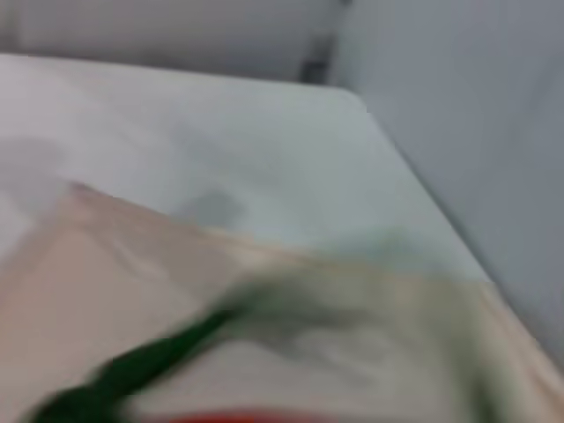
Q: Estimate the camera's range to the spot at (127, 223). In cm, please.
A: ~42.6 cm
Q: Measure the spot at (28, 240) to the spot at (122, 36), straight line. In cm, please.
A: ~38.2 cm
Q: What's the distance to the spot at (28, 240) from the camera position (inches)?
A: ~15.4 in
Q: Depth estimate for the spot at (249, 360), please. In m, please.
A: ~0.351 m
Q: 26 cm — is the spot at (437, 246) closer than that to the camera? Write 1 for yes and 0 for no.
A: 0
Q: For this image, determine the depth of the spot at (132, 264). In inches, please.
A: ~15.5 in
